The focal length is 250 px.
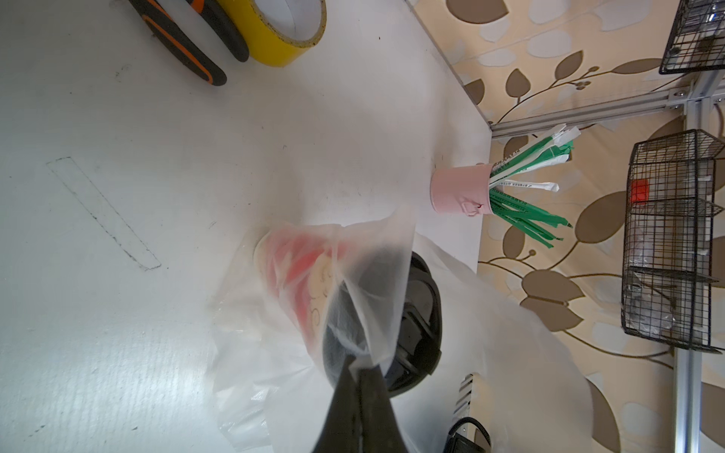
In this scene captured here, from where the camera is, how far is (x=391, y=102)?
1.373 ft

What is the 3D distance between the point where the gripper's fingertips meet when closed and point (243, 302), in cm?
20.0

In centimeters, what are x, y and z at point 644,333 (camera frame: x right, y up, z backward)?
(56.0, -20.0, -49.7)

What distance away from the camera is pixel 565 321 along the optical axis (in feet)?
2.128

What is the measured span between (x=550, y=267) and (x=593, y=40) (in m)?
0.492

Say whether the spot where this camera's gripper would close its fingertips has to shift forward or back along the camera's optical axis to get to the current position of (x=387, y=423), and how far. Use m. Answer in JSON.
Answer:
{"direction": "back", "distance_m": 0.031}

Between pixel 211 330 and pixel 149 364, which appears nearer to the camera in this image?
pixel 149 364

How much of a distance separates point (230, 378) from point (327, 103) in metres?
0.310

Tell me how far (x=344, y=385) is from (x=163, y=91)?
0.248 m

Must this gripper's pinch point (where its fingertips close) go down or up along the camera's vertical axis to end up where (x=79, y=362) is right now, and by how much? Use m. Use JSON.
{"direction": "down", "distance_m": 0.040}

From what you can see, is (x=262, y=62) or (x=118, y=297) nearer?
(x=118, y=297)

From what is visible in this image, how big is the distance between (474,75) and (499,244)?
46.1 cm

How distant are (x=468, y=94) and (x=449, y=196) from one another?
13.25 inches

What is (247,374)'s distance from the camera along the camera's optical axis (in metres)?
0.259

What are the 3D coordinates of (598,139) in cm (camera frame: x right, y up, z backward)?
(61.8, 21.1, -65.7)

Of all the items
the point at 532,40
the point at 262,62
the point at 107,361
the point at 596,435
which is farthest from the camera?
the point at 596,435

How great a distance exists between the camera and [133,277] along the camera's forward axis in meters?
0.195

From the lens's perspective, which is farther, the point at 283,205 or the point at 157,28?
the point at 283,205

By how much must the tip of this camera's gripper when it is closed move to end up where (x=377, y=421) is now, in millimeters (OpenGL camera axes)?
(4, 3, 31)

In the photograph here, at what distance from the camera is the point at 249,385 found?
10.28 inches

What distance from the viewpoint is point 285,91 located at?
280mm

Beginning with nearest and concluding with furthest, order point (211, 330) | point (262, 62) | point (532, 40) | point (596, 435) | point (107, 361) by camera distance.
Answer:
point (107, 361), point (211, 330), point (262, 62), point (532, 40), point (596, 435)

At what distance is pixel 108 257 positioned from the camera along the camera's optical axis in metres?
0.185

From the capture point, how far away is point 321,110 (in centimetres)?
31.7

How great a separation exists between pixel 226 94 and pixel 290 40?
0.076 meters

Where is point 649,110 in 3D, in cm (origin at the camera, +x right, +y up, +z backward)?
(67.9, 25.4, -59.3)

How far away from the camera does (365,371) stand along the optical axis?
8.3cm
